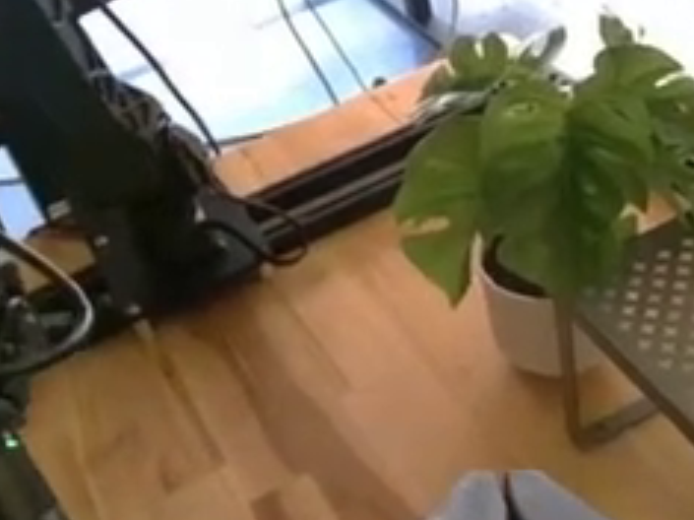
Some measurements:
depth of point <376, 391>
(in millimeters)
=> Approximately 654 millimeters
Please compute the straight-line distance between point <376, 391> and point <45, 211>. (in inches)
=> Approximately 16.0 inches
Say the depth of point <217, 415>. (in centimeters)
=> Approximately 67.0 centimeters
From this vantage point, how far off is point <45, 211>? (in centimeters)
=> Approximately 90.2 centimeters
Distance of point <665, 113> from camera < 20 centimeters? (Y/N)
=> N
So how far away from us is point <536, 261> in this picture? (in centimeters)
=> Approximately 48.0 centimeters
